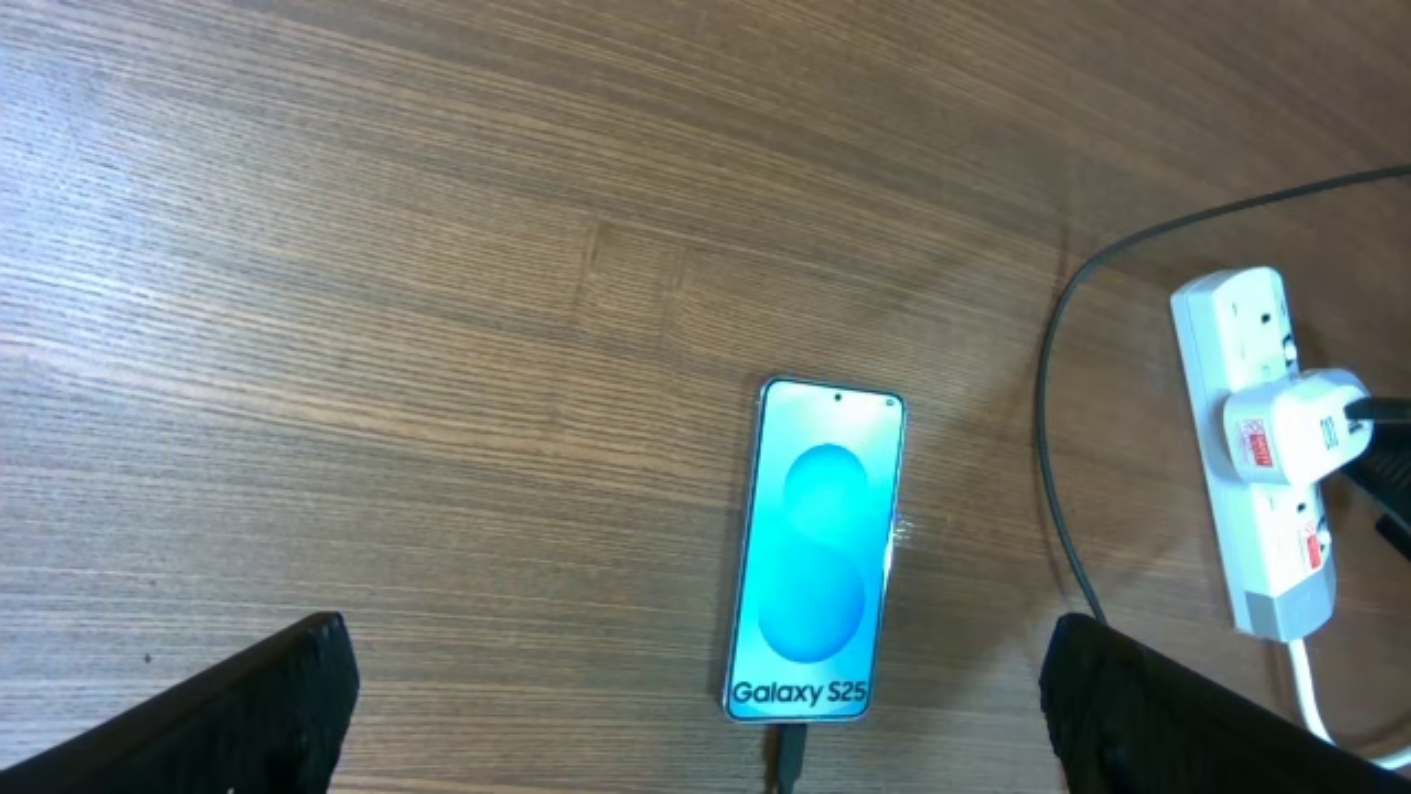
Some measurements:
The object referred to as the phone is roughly 14.5 cm long.
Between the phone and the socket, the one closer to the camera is the phone.
